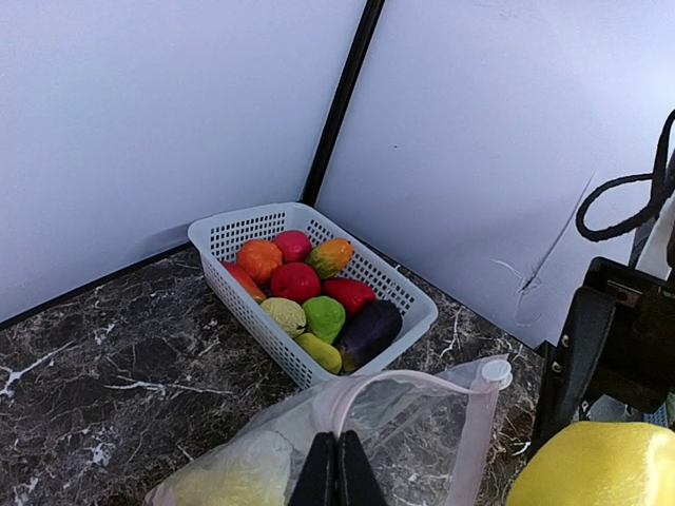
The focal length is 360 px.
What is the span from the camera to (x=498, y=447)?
1.544 ft

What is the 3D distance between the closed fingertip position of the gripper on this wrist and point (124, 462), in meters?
0.360

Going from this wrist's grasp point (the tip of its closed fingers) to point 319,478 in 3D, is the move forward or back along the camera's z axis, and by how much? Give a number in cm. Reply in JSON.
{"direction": "back", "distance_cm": 2.4}

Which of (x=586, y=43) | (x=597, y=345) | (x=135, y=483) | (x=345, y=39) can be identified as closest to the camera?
(x=597, y=345)

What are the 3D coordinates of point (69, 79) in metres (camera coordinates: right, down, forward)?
(-0.322, -0.217, 0.332)

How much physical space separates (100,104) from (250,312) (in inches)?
13.89

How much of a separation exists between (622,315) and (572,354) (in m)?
0.051

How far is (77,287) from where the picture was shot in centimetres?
50.0

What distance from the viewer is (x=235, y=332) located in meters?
0.524

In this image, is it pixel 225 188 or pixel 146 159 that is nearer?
pixel 146 159

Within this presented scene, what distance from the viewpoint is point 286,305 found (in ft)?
1.612

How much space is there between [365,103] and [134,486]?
0.870 meters

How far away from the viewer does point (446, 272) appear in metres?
0.857

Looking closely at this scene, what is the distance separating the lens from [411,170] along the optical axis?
0.823 metres

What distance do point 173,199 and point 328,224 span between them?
0.287 m

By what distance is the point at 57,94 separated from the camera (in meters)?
0.329

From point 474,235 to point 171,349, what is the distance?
26.23 inches

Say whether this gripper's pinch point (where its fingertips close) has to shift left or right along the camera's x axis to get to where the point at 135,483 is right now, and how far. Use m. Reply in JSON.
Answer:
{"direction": "left", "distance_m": 0.209}

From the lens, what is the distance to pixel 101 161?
440 mm

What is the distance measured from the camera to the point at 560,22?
0.522m

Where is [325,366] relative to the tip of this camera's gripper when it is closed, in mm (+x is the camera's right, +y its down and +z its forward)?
(-6, 88, 352)

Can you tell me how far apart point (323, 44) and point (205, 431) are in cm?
74.9

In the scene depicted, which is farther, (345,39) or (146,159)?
(345,39)

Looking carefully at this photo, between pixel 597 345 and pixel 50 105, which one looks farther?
pixel 50 105

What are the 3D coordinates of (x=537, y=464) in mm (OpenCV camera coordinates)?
(66, 66, 88)

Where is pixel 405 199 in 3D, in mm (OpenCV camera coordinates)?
(186, -133, 856)

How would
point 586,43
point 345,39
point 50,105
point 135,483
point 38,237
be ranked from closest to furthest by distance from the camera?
1. point 135,483
2. point 50,105
3. point 38,237
4. point 586,43
5. point 345,39
